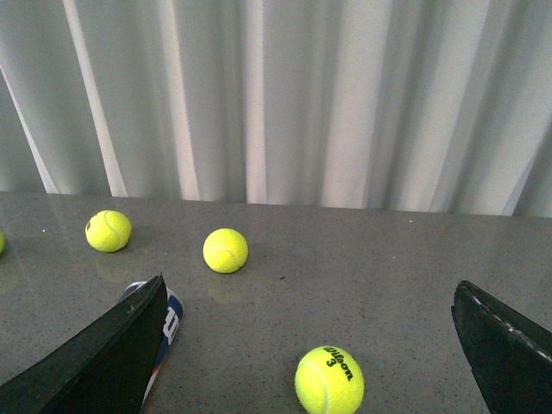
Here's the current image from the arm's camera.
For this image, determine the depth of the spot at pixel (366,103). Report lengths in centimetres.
61.9 centimetres

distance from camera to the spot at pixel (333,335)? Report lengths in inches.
17.2 inches

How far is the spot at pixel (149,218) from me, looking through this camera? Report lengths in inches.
26.5 inches

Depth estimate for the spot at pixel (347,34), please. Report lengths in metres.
0.569 metres

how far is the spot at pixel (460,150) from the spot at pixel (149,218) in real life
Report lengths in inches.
24.5 inches

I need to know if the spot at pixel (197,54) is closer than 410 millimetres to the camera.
nope

